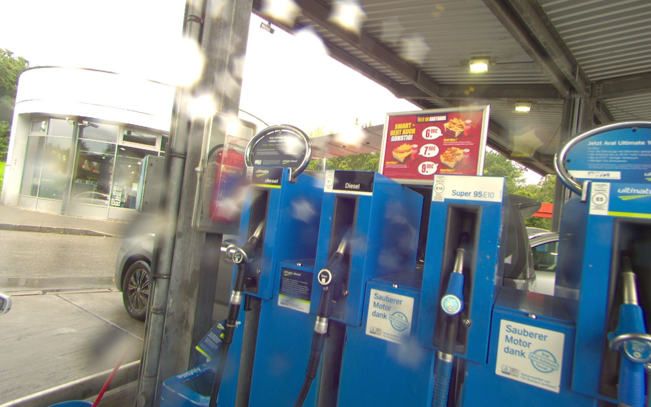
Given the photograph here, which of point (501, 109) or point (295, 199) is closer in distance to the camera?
point (501, 109)

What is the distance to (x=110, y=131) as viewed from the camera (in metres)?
14.5

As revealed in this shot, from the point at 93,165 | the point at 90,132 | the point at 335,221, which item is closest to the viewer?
the point at 335,221

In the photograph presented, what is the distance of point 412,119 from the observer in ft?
4.79

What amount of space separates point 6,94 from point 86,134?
26696mm

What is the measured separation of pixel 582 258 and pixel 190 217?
1.92m

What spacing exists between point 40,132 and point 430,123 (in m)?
18.4

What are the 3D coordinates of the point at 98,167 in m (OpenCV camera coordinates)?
(-12.10, -2.30, 17.74)

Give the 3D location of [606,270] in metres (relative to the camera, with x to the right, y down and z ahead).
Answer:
(0.93, 0.19, 1.12)

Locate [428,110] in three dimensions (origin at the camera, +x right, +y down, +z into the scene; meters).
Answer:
(0.42, -0.41, 1.40)

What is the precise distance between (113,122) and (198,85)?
13654 millimetres

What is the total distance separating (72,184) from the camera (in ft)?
42.4

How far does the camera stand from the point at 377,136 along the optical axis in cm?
134

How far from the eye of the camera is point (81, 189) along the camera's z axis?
1350 centimetres

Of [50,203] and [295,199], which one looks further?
[50,203]

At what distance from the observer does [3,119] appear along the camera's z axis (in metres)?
32.1

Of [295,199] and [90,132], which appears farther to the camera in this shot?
[90,132]

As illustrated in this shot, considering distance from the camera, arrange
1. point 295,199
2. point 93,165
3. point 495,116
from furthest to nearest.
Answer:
1. point 93,165
2. point 295,199
3. point 495,116

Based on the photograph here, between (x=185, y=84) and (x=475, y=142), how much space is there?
1.66 meters

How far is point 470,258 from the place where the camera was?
2215mm

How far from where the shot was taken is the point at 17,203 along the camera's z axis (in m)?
13.8

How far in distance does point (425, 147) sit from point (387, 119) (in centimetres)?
25

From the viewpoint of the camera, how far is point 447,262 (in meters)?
2.30
